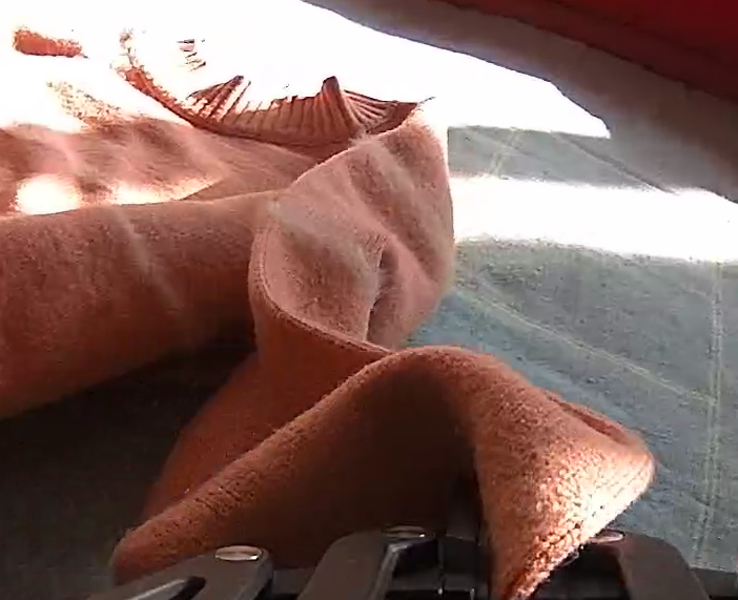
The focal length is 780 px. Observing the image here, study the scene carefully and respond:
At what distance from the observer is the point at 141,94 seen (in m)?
0.459

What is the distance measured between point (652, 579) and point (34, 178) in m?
0.368

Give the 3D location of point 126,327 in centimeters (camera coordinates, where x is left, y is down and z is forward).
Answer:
(8.1, 0.9, 25.2)

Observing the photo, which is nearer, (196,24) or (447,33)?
(196,24)

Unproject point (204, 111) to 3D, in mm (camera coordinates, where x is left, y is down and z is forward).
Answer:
(100, -110, 450)

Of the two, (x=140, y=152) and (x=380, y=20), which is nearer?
(x=140, y=152)

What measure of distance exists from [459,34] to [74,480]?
1.644ft

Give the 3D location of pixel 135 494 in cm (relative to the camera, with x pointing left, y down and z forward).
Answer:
(8.5, 6.8, 26.6)

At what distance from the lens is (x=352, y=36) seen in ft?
1.914

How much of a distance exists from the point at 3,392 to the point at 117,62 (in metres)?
0.312

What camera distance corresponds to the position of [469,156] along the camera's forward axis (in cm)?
48.2

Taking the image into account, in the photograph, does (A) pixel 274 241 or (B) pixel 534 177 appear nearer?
(A) pixel 274 241

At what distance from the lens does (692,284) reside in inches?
17.23

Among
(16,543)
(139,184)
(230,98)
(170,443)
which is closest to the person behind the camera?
(16,543)

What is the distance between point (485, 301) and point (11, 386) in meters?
0.233

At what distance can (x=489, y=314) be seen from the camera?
14.90 inches

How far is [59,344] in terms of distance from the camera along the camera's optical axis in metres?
0.238

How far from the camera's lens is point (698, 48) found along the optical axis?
2.117 feet

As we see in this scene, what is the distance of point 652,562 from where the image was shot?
8.2 centimetres

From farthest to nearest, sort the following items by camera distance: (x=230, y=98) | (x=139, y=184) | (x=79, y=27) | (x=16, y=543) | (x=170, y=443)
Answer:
(x=79, y=27)
(x=230, y=98)
(x=139, y=184)
(x=170, y=443)
(x=16, y=543)

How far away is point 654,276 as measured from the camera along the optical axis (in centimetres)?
43.3

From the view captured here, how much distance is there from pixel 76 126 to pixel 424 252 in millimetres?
239

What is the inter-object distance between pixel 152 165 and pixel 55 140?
0.060 metres
